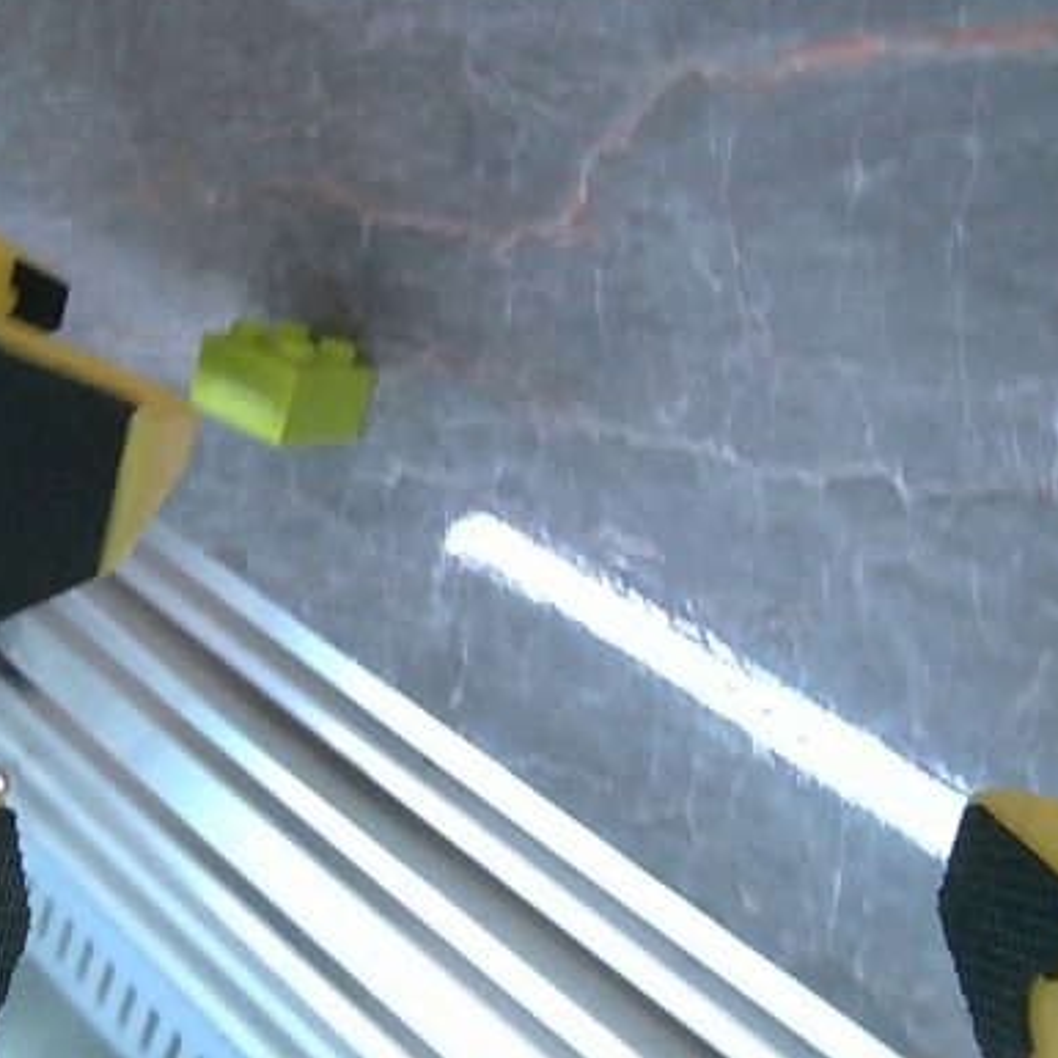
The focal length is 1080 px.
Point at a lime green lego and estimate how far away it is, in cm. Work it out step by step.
Position in the image: (287, 388)
Opposite edges: (198, 361), (368, 407)
Size in the image = √((368 − 198)² + (407 − 361)²) = 176 px
Physical size ≈ 4.3 cm
Distance = focal length × physical size / size in the image = 1080 × 4.3 / 176 = 26.4 cm
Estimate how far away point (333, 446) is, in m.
0.285
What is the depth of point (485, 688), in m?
0.264
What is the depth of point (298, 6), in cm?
28.4
